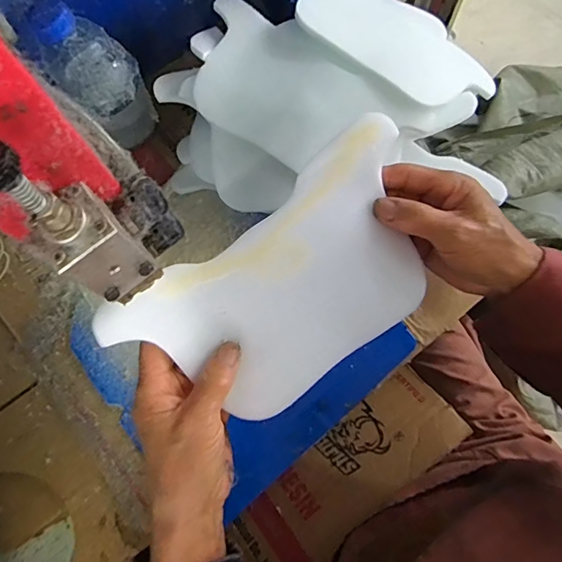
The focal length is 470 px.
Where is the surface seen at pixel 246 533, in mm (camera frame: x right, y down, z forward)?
(-41, 295, 547)

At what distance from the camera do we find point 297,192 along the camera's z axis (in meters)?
0.340

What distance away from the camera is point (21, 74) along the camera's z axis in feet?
0.561

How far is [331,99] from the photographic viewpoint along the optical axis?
46.8 cm

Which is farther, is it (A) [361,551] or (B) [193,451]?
(A) [361,551]

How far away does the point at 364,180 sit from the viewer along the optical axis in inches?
13.61

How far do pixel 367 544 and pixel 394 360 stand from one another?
182 mm

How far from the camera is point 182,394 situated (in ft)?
1.109

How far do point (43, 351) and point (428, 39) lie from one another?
556 mm

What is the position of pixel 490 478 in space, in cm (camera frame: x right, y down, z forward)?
(20.5, 19.4, 45.9)

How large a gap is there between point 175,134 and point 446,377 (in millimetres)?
458

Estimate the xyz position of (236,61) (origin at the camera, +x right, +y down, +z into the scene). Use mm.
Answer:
(-46, -226, 483)

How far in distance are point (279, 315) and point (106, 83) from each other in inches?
12.77

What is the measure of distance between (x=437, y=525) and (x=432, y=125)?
392 millimetres

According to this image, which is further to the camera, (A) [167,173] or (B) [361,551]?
(A) [167,173]

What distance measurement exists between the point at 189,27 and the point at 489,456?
631 mm

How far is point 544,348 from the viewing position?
364 millimetres

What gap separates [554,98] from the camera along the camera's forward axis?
84.9 cm

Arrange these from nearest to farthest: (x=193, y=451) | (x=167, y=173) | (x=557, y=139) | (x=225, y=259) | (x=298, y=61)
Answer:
(x=193, y=451) → (x=225, y=259) → (x=298, y=61) → (x=167, y=173) → (x=557, y=139)

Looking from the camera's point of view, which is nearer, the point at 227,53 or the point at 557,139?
the point at 227,53

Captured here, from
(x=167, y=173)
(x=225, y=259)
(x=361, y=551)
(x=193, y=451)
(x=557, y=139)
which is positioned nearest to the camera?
(x=193, y=451)

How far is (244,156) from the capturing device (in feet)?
1.564

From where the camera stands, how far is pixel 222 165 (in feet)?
1.583
